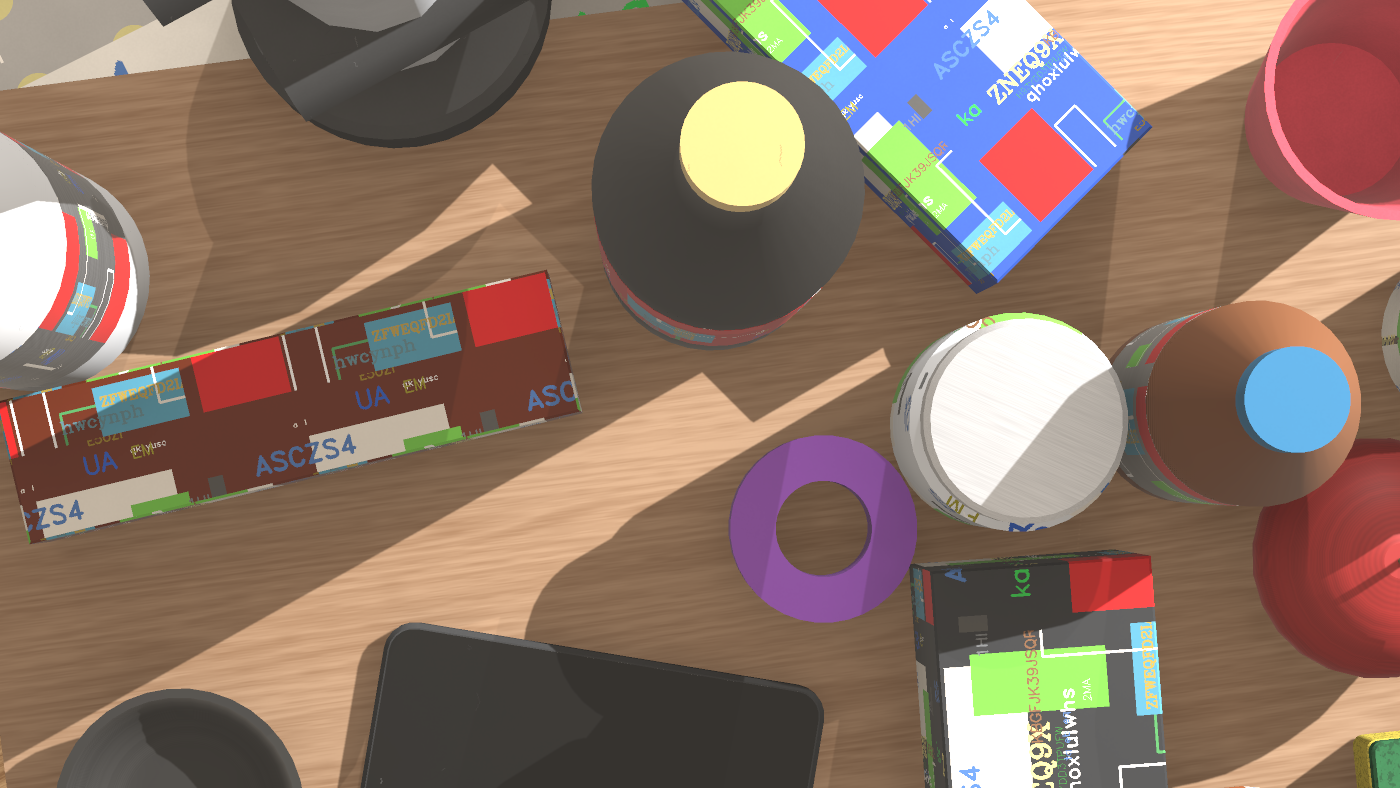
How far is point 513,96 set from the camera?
40.60 inches

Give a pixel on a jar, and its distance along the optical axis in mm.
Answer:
[1010,423], 933 mm

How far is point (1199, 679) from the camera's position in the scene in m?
1.03

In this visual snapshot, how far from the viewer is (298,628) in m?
1.03

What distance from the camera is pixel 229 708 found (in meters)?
1.00

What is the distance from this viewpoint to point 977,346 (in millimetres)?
933

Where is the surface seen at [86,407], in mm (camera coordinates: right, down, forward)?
(-199, 4, 990)

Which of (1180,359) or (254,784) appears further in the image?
(254,784)

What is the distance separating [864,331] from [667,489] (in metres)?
0.09

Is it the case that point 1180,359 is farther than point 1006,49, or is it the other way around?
point 1006,49

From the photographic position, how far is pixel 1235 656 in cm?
103.2

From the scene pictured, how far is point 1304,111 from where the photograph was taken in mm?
1033

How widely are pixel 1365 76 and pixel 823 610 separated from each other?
258 mm

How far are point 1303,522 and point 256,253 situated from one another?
14.09 inches

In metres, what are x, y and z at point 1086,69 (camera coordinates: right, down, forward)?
(0.123, -0.104, 0.974)

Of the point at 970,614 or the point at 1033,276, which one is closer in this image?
the point at 970,614

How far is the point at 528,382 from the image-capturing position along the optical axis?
0.99m

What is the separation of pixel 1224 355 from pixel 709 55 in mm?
177
